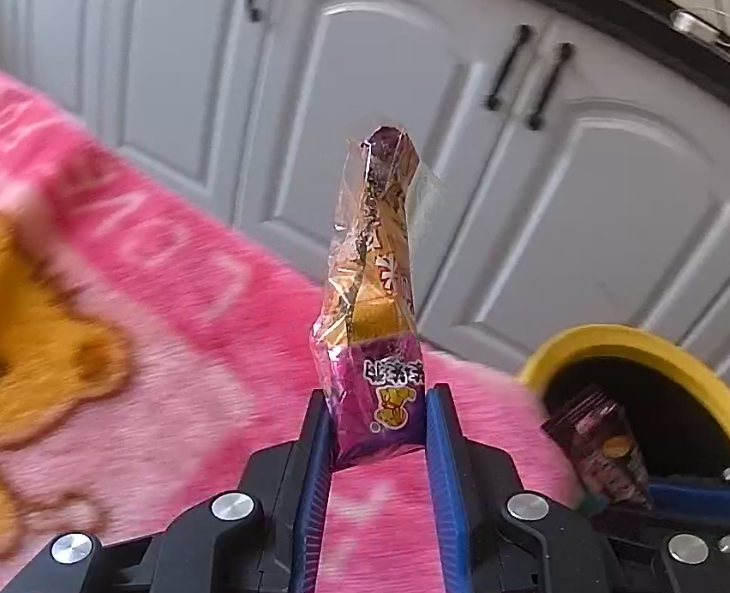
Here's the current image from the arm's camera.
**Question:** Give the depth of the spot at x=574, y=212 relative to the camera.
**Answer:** 69.2 cm

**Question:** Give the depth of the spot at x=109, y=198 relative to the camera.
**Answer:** 29.2 cm

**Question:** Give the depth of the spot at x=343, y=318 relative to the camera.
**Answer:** 12.2 cm

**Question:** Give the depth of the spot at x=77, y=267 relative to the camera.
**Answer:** 24.8 cm

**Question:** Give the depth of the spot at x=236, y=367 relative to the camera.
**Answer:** 23.6 cm

